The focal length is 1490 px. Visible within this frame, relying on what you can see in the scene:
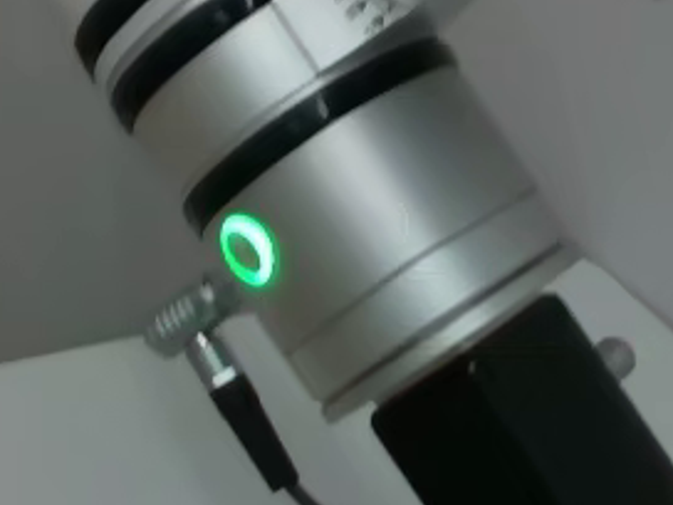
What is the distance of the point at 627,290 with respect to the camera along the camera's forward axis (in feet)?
2.529

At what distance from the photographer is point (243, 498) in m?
0.620

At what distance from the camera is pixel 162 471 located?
2.078ft

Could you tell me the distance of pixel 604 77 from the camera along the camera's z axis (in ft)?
2.455

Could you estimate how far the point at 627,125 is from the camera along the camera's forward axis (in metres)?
0.739
